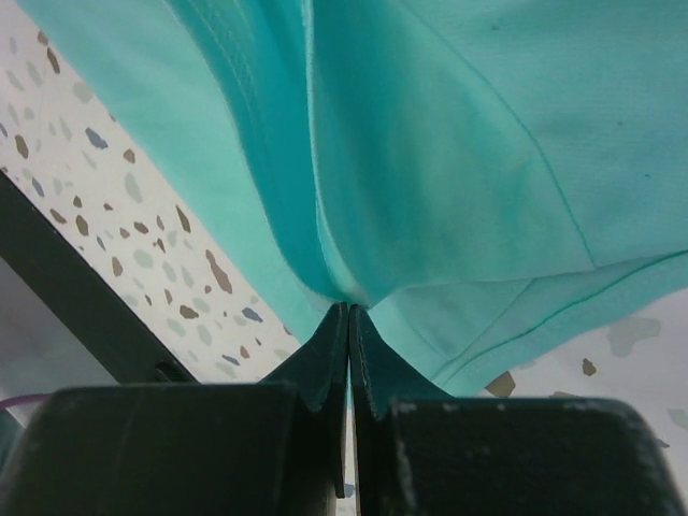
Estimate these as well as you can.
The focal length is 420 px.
farther from camera: the spot at (x=317, y=127) or the spot at (x=424, y=288)?
A. the spot at (x=424, y=288)
B. the spot at (x=317, y=127)
=> A
Camera distance of the spot at (x=456, y=85)?
A. 23 cm
B. 15 cm
=> B
depth from camera for the spot at (x=80, y=89)
A. 51 cm
B. 213 cm
C. 25 cm
D. 104 cm
=> C
Checking: how far is the spot at (x=550, y=310) from my camera right now?
A. 10 cm
B. 17 cm
=> B
What distance separates the spot at (x=418, y=427) from the camera?
A. 3 cm
B. 2 cm
=> A
